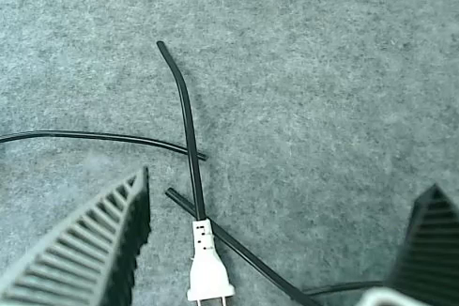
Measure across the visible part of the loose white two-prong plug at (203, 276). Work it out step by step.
Actual size ≈ 1.9 cm
Opposite edges: (190, 281), (225, 268)
Apparent size = √((225 - 190)² + (281 - 268)²) = 37 px
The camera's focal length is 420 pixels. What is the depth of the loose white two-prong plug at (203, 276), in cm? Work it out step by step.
Distance from the camera = focal length × actual size / apparent size = 420 × 1.9 / 37 = 21.6 cm
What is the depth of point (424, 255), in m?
0.086
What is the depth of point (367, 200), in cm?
23.6
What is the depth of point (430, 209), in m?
0.100
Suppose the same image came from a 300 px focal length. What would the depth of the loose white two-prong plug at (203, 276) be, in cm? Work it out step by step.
Distance from the camera = focal length × actual size / apparent size = 300 × 1.9 / 37 = 15.4 cm
